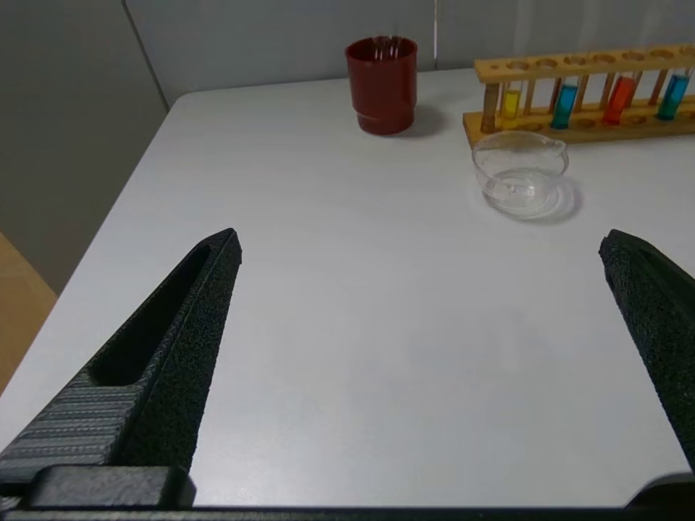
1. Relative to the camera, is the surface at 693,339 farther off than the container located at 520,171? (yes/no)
No
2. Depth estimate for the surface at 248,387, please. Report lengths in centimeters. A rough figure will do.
I'd estimate 33 centimeters.
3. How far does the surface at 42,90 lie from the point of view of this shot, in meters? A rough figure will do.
Looks like 0.72 meters.
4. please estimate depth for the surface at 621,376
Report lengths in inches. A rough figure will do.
It's roughly 12 inches from the lens.
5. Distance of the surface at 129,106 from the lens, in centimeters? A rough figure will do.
73 centimeters, roughly.
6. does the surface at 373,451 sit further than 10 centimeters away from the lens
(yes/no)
Yes
